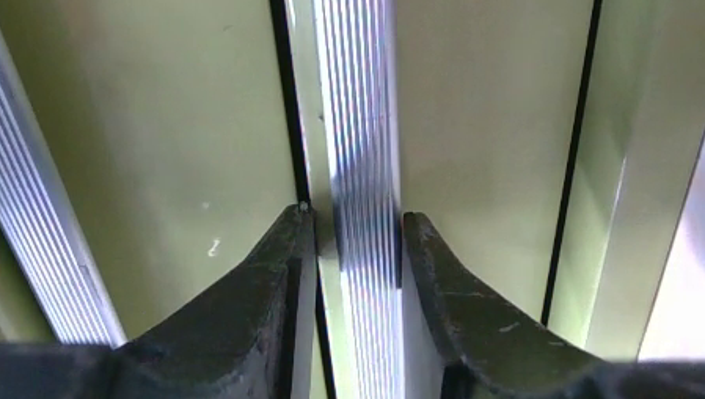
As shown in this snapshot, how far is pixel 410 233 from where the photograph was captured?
0.414 feet

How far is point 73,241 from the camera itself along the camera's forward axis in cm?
13.2

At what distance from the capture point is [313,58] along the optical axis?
4.55 inches

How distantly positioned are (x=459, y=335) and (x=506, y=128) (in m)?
0.071

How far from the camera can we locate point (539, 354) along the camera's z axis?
0.245 ft

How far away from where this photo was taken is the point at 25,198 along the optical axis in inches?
4.91

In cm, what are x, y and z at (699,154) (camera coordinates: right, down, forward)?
(7.0, -0.9, 13.5)

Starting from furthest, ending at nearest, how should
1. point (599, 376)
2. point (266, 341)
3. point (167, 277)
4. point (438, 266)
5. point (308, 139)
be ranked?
point (167, 277)
point (308, 139)
point (438, 266)
point (266, 341)
point (599, 376)

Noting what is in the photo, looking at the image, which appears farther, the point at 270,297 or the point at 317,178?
the point at 317,178

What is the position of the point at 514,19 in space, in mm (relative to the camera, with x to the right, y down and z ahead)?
(31, -34, 126)

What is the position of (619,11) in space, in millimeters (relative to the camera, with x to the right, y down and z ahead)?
(50, -35, 123)

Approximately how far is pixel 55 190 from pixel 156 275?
1.44 inches

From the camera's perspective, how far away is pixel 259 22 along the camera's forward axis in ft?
0.394

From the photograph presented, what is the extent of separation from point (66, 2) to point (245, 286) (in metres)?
0.059

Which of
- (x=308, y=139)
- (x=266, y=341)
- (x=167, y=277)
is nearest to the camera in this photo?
(x=266, y=341)

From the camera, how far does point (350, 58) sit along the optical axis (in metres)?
0.113

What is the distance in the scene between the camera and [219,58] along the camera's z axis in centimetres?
12.3

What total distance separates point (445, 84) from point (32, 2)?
76 millimetres

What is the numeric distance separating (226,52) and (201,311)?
0.175 ft

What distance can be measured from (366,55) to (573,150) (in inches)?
2.41

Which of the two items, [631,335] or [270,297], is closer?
[270,297]

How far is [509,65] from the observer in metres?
0.132

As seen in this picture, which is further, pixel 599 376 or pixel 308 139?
pixel 308 139
